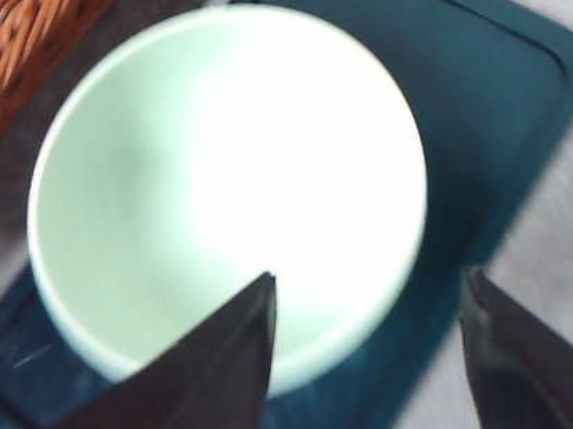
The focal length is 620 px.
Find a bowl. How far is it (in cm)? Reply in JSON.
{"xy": [238, 143], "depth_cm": 25.4}
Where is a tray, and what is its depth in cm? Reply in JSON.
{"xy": [494, 79], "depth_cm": 27.0}
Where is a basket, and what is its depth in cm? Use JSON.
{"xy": [2, 31], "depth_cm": 22.9}
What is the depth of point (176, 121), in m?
0.24
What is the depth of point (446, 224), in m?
0.26
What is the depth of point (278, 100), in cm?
24.4
